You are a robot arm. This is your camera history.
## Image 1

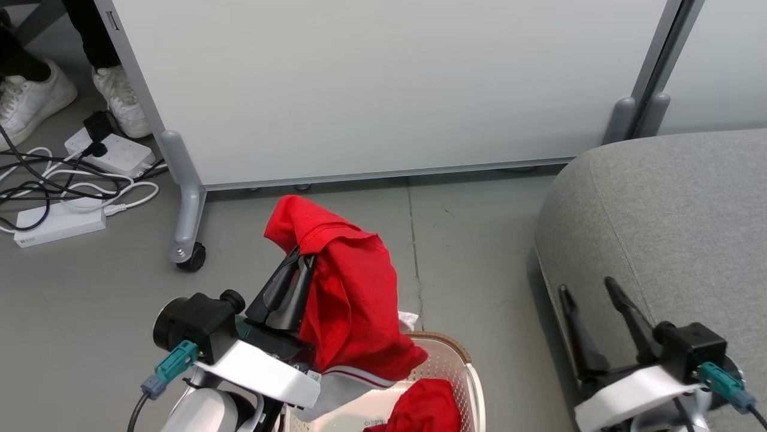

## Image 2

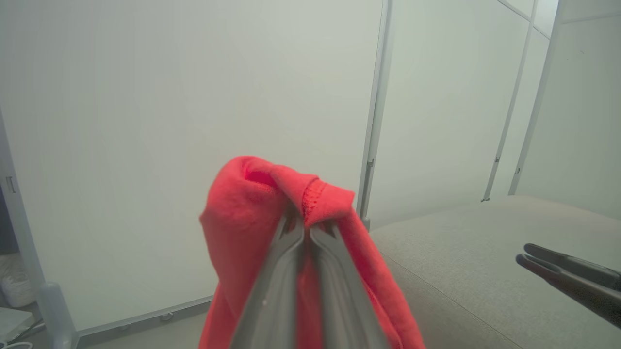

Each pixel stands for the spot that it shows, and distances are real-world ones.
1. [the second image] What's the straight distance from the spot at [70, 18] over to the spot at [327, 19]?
Somewhere around 62.0 cm.
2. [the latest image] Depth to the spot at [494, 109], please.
I'd estimate 128.3 cm.
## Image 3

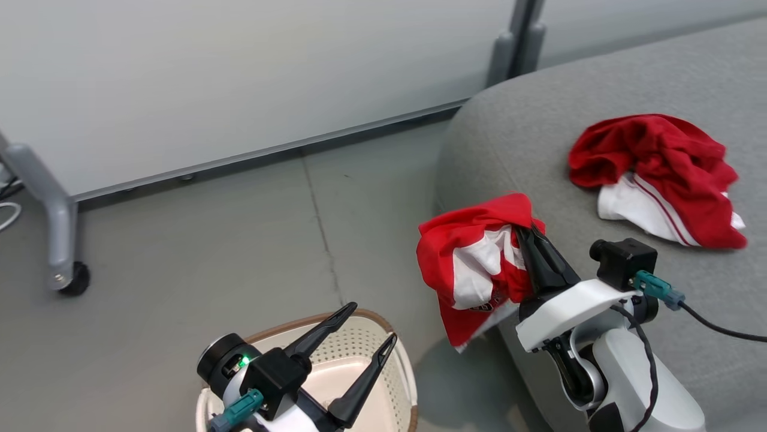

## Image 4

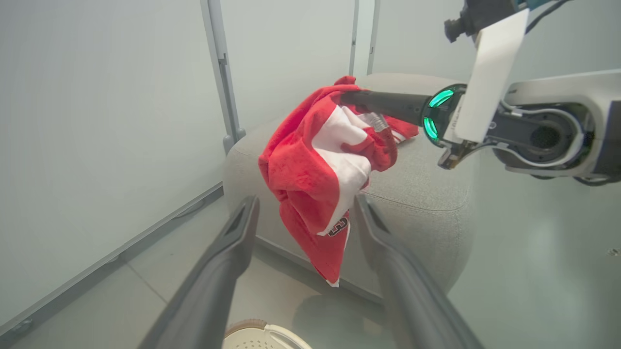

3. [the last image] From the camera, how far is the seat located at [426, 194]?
40.4 cm or so.
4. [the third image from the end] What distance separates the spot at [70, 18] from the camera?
It's roughly 43.1 cm from the lens.
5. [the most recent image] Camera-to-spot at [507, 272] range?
I'd estimate 66.7 cm.
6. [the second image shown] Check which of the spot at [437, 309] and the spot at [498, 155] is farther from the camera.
I think the spot at [498, 155].
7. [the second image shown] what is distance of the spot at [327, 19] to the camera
70.0 cm or so.
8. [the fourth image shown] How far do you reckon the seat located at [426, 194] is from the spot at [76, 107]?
Around 74.2 cm, point to point.
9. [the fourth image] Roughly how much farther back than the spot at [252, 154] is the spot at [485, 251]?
Approximately 18.0 cm.
